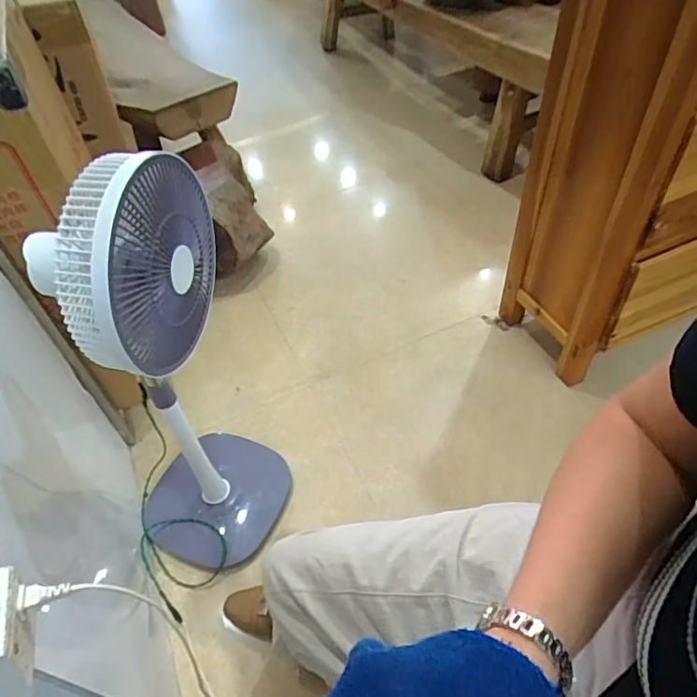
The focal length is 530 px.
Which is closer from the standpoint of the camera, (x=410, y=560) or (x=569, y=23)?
(x=410, y=560)

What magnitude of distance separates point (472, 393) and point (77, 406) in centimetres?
90.9

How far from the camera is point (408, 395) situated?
137.0 centimetres

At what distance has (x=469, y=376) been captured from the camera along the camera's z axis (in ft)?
4.61

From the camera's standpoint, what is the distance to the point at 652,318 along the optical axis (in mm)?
1222

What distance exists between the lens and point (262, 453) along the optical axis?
125.7 centimetres

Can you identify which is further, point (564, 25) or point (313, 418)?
point (313, 418)

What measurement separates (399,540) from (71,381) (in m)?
0.81

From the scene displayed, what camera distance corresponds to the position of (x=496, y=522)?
0.50 meters

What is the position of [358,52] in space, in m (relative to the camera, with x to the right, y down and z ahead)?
(0.041, -1.222, 2.189)

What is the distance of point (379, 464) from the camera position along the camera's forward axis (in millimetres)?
1241

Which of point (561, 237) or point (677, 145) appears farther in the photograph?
point (561, 237)

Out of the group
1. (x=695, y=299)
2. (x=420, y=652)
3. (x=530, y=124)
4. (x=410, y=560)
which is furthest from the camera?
(x=530, y=124)

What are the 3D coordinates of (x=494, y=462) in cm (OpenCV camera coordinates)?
(32.7, 25.6, 118.6)

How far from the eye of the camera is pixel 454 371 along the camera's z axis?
55.41 inches

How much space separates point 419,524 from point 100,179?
19.31 inches

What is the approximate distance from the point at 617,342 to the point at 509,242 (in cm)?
67.3

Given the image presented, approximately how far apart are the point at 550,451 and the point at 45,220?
109.1 centimetres

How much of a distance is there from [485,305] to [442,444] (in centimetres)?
51.7

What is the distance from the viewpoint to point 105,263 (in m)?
0.53

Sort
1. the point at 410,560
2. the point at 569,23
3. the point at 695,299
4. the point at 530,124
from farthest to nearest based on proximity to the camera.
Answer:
1. the point at 530,124
2. the point at 695,299
3. the point at 569,23
4. the point at 410,560

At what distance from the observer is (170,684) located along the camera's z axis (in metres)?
0.96

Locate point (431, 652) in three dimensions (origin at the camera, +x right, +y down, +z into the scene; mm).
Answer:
(40, 147, 256)
